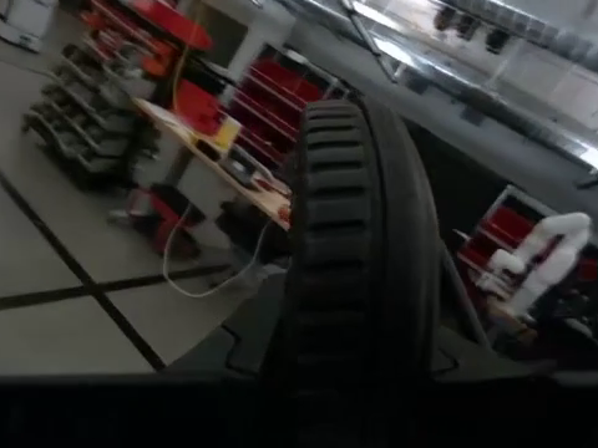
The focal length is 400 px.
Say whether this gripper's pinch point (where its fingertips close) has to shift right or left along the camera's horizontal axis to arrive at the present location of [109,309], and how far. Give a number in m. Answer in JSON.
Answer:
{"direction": "left", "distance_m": 0.962}

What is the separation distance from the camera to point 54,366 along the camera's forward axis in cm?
151.7

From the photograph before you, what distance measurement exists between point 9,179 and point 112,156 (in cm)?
67.8

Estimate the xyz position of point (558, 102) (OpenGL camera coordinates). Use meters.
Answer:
(2.608, 1.222, -4.161)

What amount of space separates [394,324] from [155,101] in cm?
296.3

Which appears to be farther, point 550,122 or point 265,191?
point 550,122

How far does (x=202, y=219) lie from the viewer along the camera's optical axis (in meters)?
2.831

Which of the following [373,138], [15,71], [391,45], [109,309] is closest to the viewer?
[373,138]

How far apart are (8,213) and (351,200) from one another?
8.537 feet

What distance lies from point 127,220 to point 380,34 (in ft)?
12.345

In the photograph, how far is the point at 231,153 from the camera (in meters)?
2.283

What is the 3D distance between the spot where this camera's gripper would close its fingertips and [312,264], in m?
0.049

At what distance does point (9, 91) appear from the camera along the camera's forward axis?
350.6 centimetres

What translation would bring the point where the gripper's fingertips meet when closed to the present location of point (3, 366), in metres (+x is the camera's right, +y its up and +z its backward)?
(-1.077, -0.497, -1.284)

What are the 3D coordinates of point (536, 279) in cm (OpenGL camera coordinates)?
(124.4, -29.2, -216.3)

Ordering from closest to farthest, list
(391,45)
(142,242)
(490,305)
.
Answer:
(490,305)
(142,242)
(391,45)

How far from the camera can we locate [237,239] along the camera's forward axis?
2687mm

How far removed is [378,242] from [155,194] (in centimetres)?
283.9

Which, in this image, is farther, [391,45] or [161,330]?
[391,45]

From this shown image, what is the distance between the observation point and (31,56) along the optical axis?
14.569ft

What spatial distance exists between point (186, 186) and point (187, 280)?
76.8 centimetres

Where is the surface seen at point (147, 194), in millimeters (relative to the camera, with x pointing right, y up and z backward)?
(-1064, 205, -2783)

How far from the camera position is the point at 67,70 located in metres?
2.897

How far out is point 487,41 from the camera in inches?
165.65

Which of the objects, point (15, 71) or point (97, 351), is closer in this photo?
point (97, 351)

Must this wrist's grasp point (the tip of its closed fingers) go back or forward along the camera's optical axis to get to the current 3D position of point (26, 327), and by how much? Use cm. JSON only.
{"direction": "forward", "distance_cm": 148.2}

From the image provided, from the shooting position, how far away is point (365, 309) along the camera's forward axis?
0.199 feet
